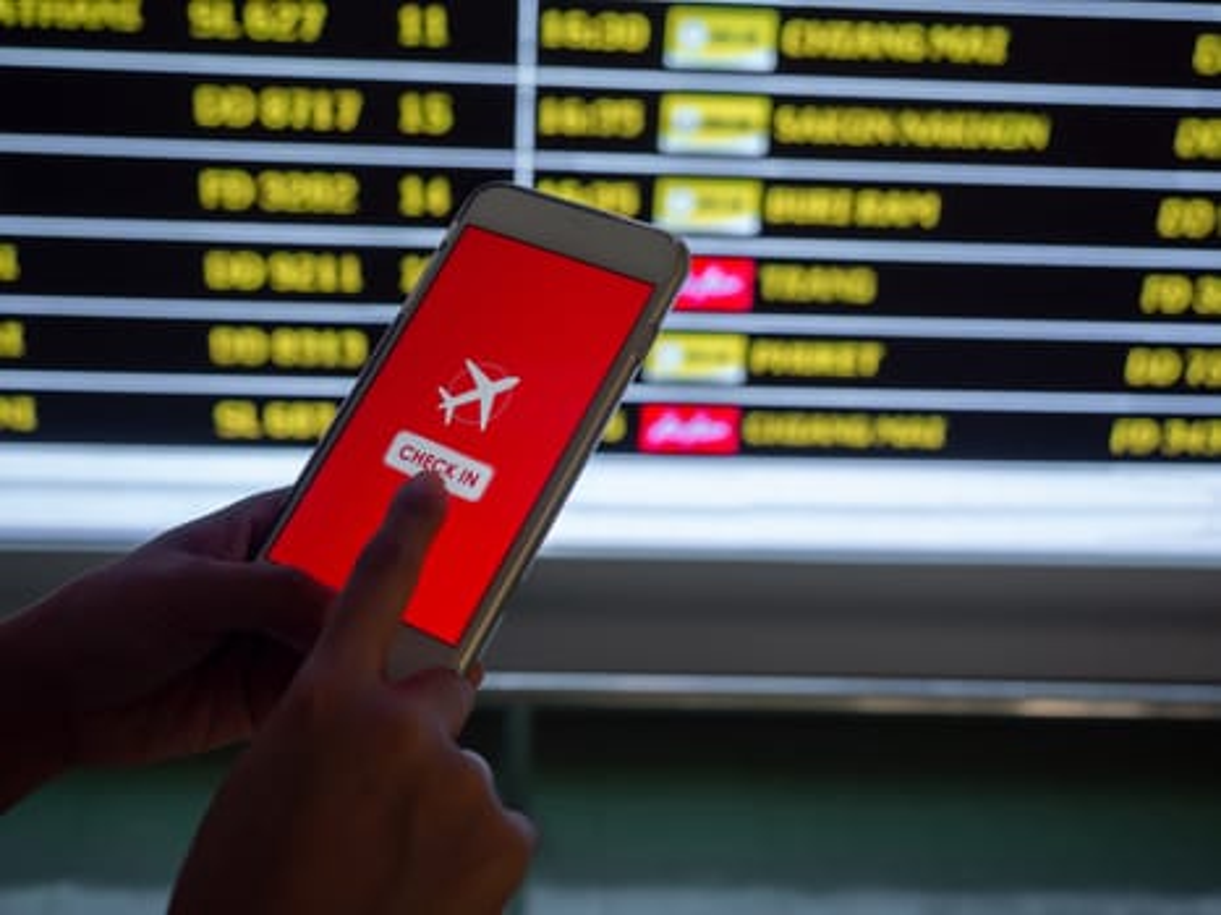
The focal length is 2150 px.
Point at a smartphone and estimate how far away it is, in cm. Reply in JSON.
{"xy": [485, 403], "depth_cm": 57.8}
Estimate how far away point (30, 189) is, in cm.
69.2
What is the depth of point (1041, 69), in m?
0.691
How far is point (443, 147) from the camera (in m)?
0.692
